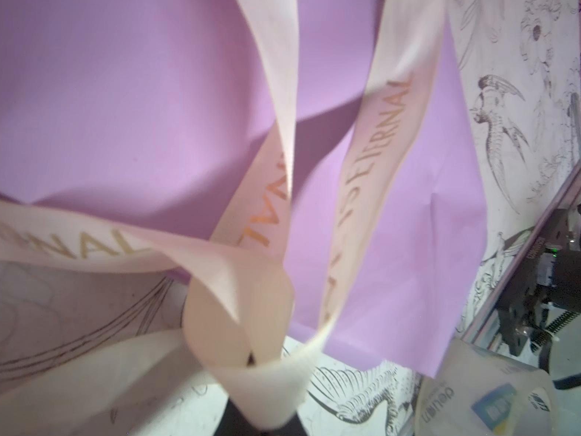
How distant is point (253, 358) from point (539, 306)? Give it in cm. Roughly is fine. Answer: 37
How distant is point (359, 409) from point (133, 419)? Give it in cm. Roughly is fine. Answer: 14
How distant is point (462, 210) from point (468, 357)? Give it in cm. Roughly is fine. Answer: 15
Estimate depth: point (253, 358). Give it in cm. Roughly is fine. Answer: 7
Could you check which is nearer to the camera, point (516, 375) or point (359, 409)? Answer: point (359, 409)
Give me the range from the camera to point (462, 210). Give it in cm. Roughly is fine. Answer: 13
